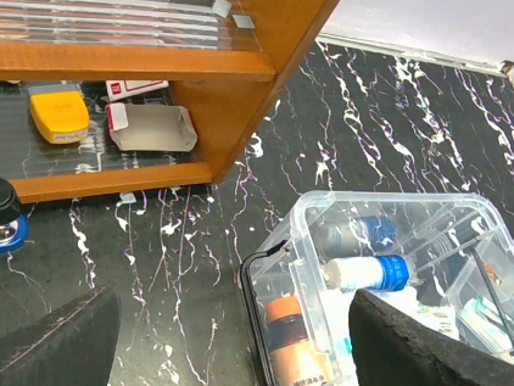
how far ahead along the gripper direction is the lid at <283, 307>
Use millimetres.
about 131 millimetres
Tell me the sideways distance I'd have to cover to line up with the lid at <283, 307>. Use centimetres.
3.9 centimetres right
